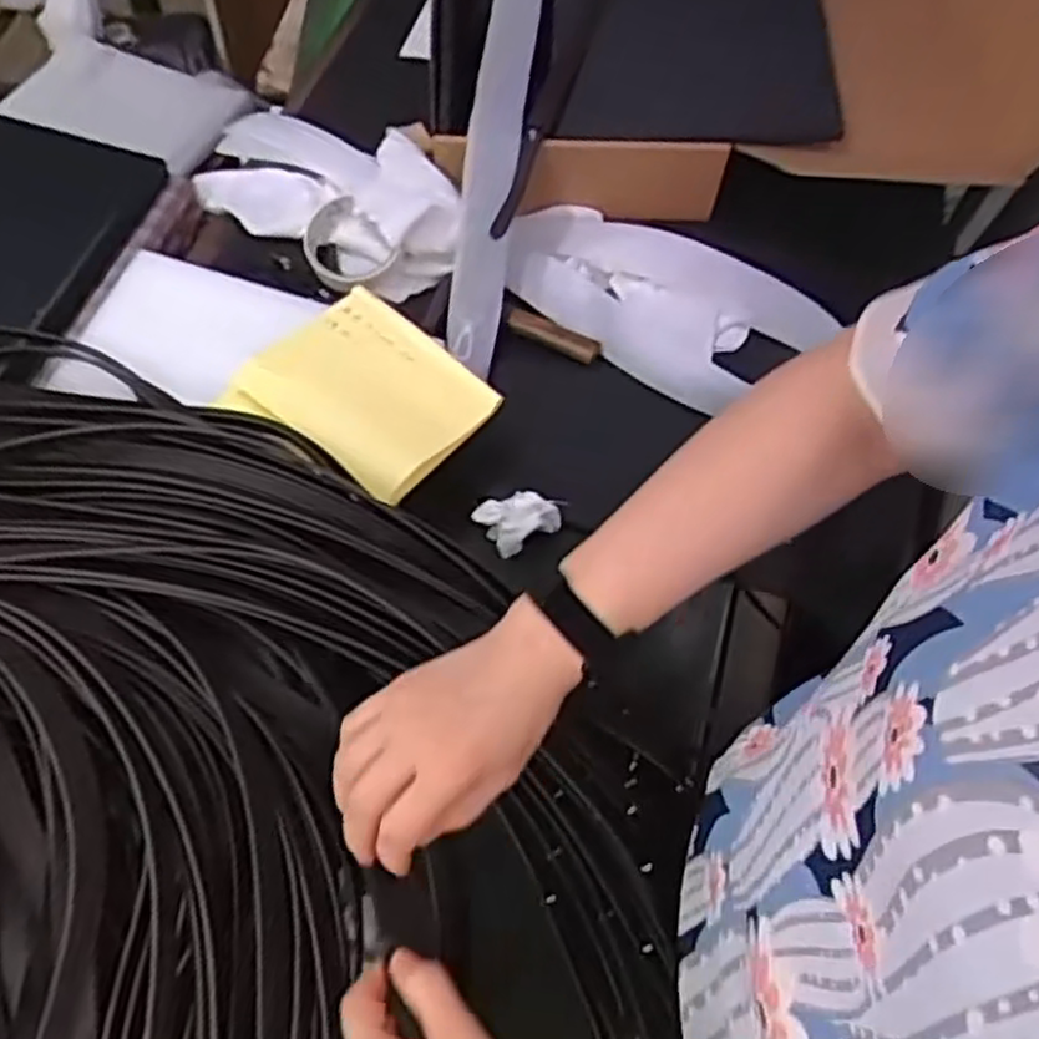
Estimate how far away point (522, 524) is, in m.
0.689
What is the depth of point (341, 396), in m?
0.668
